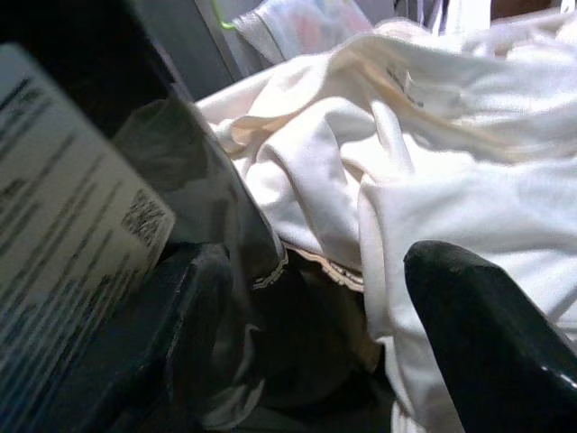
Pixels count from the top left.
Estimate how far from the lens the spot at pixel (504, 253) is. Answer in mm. The depth is 155 millimetres.
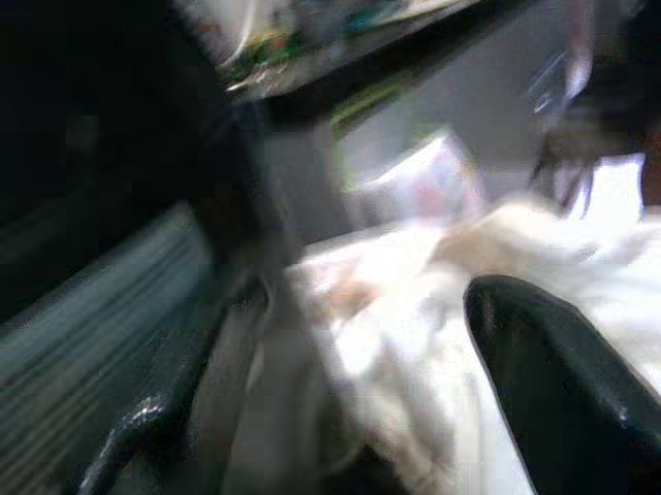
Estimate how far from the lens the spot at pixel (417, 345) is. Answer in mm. The depth is 218 millimetres.
